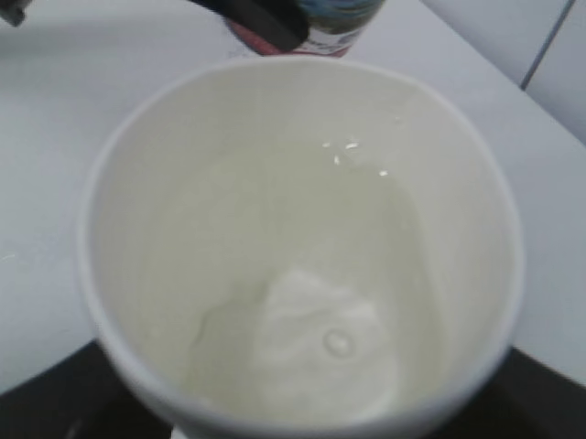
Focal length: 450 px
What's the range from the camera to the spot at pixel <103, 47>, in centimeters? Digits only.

42.9

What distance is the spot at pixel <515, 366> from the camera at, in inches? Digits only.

2.9

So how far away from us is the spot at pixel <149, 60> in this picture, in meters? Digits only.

0.418

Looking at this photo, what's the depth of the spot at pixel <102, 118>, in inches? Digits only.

13.9

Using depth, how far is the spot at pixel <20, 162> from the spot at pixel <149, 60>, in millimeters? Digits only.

159

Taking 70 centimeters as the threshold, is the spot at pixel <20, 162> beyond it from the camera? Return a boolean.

False

